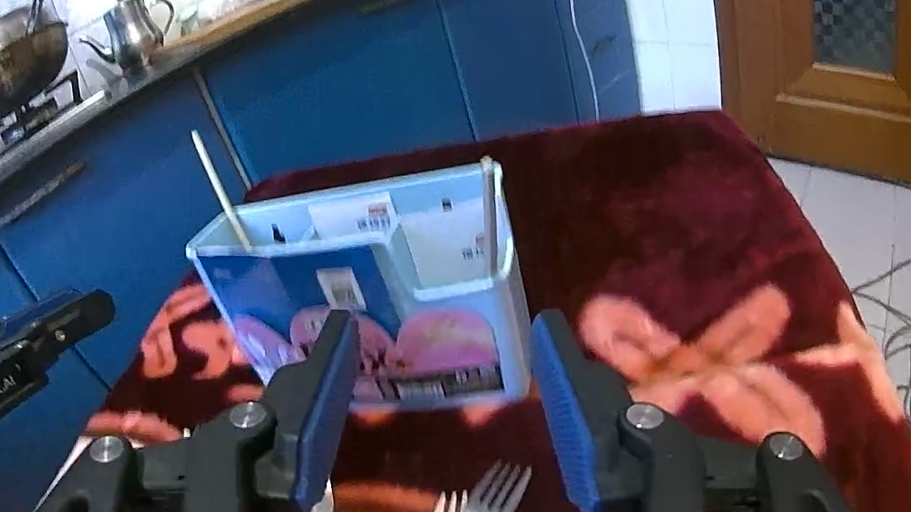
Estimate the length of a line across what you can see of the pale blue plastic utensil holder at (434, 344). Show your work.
Real span: about 13.5 cm
Edge pixels: (341, 187), (378, 406)
Span in pixels = sqrt((378 - 341)^2 + (406 - 187)^2) = 222 px
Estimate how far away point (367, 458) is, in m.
0.251
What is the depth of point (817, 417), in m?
0.179
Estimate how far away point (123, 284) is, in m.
0.603
